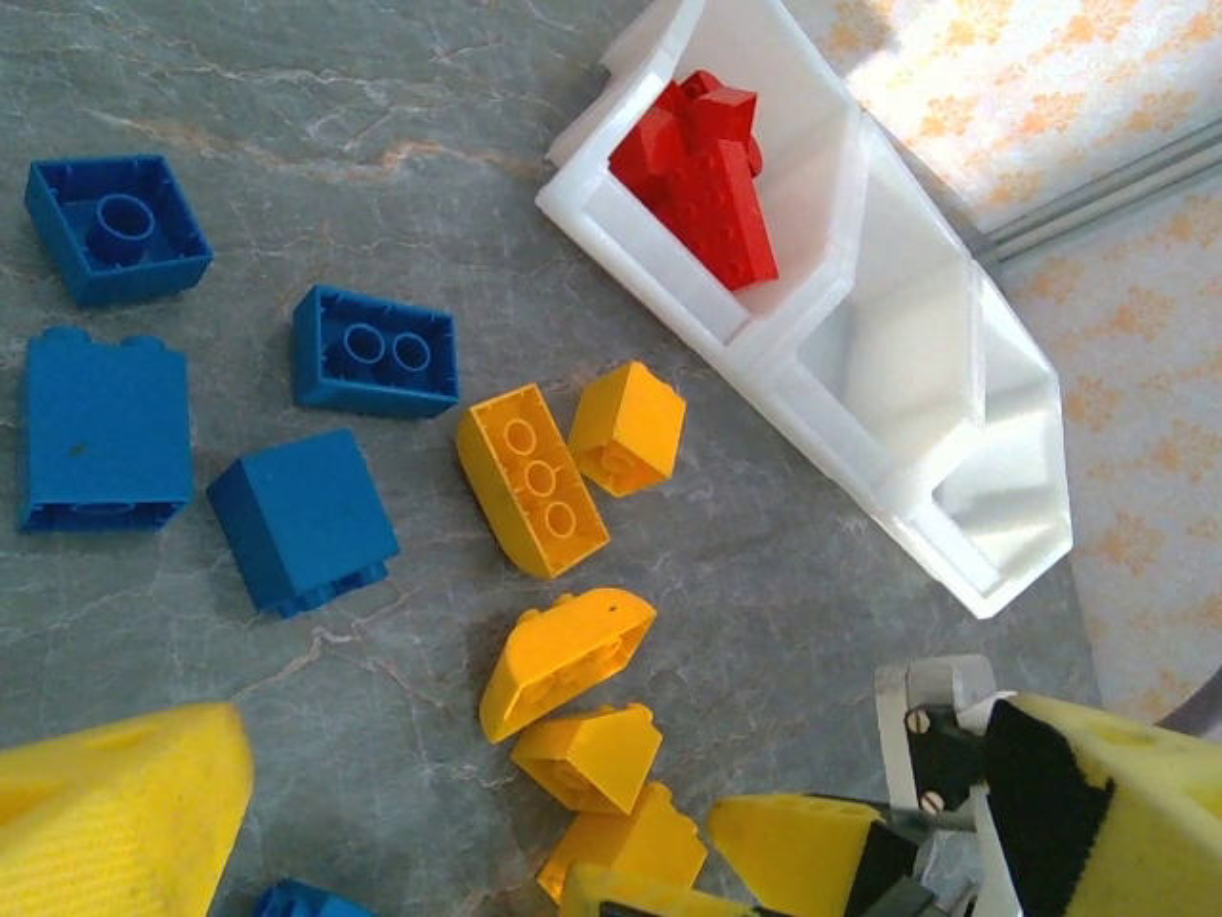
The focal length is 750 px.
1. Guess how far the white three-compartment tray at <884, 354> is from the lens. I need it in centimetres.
45.8
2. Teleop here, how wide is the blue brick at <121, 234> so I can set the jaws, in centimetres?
3.6
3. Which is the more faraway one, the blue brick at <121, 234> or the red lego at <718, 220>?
red lego
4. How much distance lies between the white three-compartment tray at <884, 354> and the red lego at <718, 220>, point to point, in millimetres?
179
